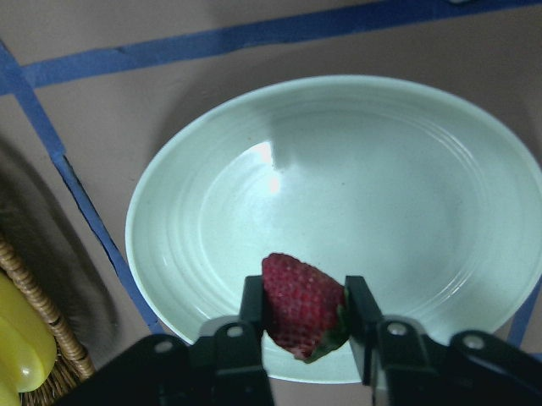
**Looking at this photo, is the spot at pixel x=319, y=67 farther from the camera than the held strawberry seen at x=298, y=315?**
yep

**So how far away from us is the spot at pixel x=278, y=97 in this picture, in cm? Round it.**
14 centimetres

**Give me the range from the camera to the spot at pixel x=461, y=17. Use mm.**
143 millimetres

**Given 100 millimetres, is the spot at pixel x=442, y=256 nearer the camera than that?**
nope

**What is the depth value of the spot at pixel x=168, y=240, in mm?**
200 millimetres

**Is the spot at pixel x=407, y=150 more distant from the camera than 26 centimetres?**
nope

